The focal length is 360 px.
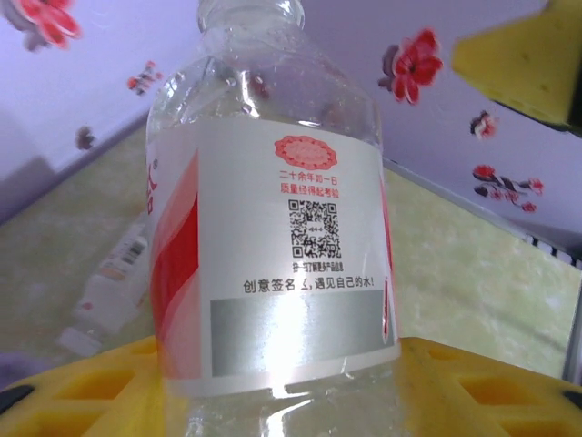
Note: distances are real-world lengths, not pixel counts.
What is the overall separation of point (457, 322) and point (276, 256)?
1.526ft

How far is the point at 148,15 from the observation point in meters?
0.542

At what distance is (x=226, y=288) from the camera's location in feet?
0.214

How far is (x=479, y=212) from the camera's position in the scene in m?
0.563

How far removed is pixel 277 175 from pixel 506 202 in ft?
2.115

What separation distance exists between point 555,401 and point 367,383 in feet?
0.102

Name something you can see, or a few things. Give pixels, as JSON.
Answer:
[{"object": "clear water bottle", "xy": [273, 246]}]

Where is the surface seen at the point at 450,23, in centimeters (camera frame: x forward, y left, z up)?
(47.0, -21.2, 25.9)

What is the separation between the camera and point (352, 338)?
0.230ft

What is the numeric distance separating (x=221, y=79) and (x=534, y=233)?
0.684 m

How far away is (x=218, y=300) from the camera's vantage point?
6.5 cm

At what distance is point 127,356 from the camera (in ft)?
0.249

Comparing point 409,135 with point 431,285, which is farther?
point 409,135

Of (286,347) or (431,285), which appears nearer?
(286,347)

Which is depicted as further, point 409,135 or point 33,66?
point 409,135

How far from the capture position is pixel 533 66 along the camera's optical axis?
0.174 m

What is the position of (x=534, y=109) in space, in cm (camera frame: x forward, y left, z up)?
(17.7, -12.1, 5.4)

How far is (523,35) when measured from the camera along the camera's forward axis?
0.571 feet
